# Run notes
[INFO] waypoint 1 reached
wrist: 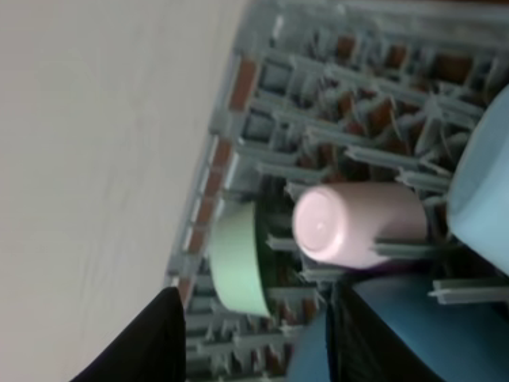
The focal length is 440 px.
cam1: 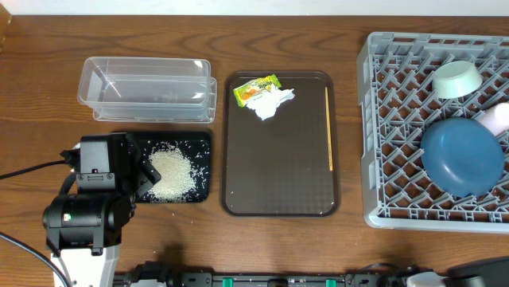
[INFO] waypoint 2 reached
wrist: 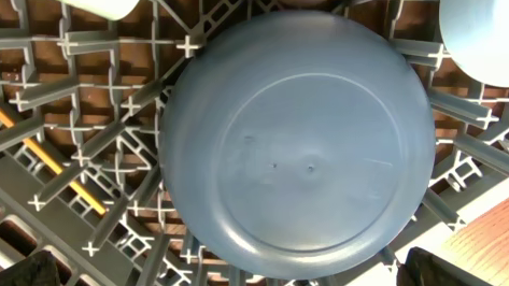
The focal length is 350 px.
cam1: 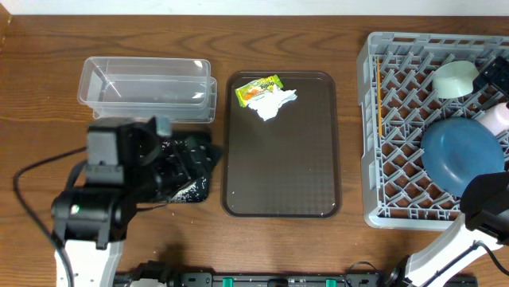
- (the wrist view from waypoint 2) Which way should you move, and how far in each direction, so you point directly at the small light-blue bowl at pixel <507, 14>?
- Right 6.3 inches / up 2.4 inches
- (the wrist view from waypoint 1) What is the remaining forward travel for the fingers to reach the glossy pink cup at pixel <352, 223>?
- Around 7.6 inches
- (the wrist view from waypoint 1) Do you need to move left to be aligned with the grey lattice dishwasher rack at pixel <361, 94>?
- No
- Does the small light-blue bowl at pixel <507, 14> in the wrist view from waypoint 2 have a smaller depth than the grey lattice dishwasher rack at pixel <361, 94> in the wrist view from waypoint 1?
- Yes
